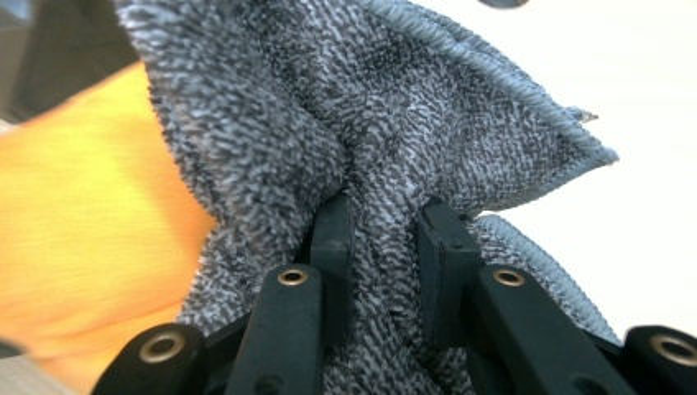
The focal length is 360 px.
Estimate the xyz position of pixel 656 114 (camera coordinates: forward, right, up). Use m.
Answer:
(0.235, 0.205, 0.055)

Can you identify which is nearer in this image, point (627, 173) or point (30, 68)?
point (30, 68)

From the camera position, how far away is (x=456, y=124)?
9.1cm

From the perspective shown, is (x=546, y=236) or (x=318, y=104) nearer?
(x=318, y=104)

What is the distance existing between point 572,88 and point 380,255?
240mm

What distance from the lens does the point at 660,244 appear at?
198mm

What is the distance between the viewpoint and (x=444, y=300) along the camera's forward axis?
72 mm

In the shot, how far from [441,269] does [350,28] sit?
58 mm

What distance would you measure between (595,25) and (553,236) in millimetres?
185

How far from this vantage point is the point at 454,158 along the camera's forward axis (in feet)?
0.301

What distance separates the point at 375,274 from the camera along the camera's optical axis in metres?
0.079

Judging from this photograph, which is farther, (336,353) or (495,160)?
(495,160)

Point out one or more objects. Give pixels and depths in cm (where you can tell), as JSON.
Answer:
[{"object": "orange toy", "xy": [89, 223]}, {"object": "grey cloth", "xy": [370, 124], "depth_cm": 8.7}]

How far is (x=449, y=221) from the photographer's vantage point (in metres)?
0.080

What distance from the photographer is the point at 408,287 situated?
79 millimetres

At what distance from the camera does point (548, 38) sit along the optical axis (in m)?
0.268

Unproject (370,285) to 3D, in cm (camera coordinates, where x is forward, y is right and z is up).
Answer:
(7.7, 0.5, -1.9)
